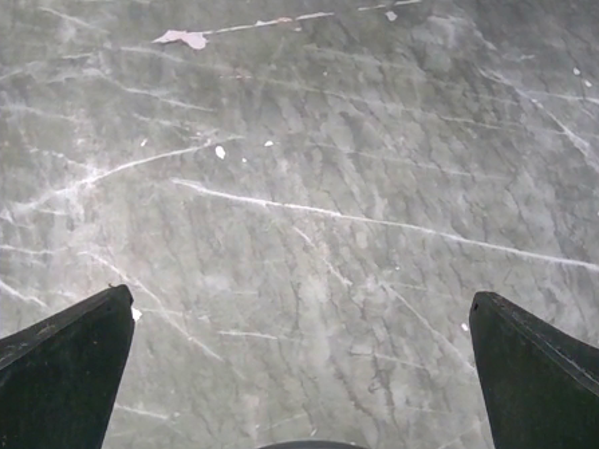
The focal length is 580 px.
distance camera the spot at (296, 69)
14.3 in
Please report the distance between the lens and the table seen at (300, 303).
12.6 in
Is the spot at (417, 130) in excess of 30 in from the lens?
nope
